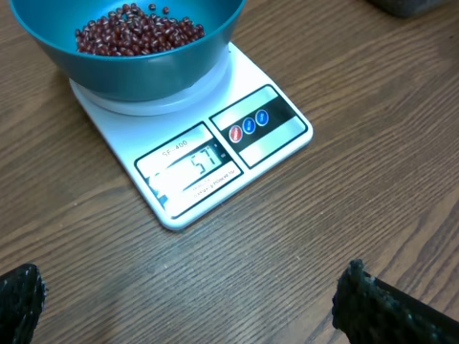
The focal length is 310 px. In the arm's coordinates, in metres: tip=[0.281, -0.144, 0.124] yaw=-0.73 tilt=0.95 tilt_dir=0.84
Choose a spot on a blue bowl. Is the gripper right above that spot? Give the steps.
Blue bowl: at (138, 77)
Going straight down, the gripper lands at: (191, 313)
Error right in the image ≈ -0.035 m
Error up in the image ≈ 0.129 m
Image right, in the arm's axes = (cos(yaw), sin(yaw)) = (cos(-0.73), sin(-0.73)) = (0.745, -0.667)
Image up, in the arm's axes = (-sin(yaw), cos(yaw)) = (0.667, 0.745)
Move = error right · image right + error up · image up = -0.035 · (0.745, -0.667) + 0.129 · (0.667, 0.745) = (0.060, 0.119) m
Target = tip + move = (0.281, -0.144) + (0.060, 0.119) = (0.341, -0.025) m
Distance to move = √(0.060² + 0.119²) = 0.133 m
Lined up (within 0.02 m)? 0.133 ≥ 0.02, so no
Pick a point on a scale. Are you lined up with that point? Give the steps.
Scale: at (197, 141)
Going straight down, the gripper lands at: (191, 313)
Error right in the image ≈ 0.003 m
Error up in the image ≈ 0.124 m
Image right, in the arm's axes = (cos(yaw), sin(yaw)) = (cos(-0.73), sin(-0.73)) = (0.745, -0.667)
Image up, in the arm's axes = (-sin(yaw), cos(yaw)) = (0.667, 0.745)
Move = error right · image right + error up · image up = 0.003 · (0.745, -0.667) + 0.124 · (0.667, 0.745) = (0.085, 0.090) m
Target = tip + move = (0.281, -0.144) + (0.085, 0.090) = (0.366, -0.054) m
Distance to move = √(0.085² + 0.090²) = 0.124 m
Lined up (within 0.02 m)? 0.124 ≥ 0.02, so no
